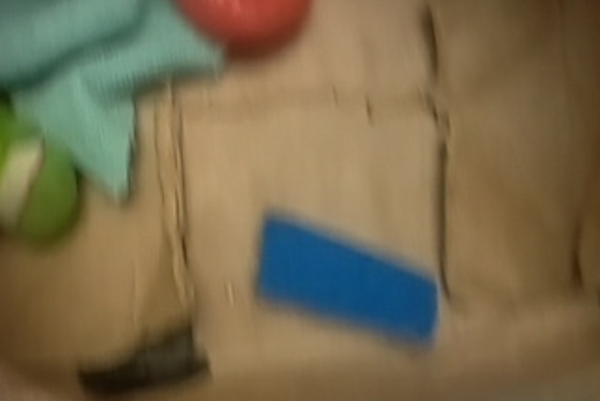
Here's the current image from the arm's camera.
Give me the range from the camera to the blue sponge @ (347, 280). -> 235 millimeters.
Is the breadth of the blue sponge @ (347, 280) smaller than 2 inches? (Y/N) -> Y.
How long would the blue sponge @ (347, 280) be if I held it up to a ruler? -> 72 millimeters.
